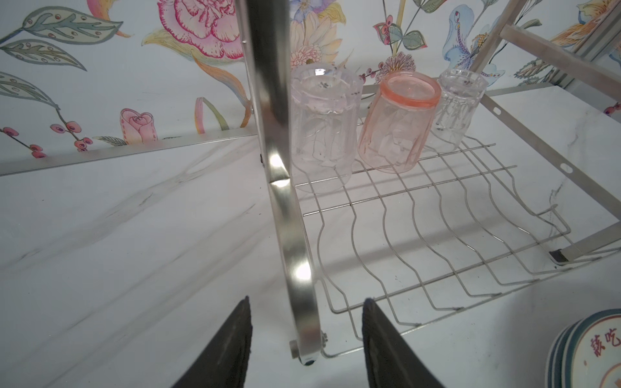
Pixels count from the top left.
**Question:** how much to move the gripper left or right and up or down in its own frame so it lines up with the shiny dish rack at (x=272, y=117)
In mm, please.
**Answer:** Left: 12 mm, up: 73 mm.

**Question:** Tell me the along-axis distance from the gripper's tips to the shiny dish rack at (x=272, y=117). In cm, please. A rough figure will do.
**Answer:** 2 cm.

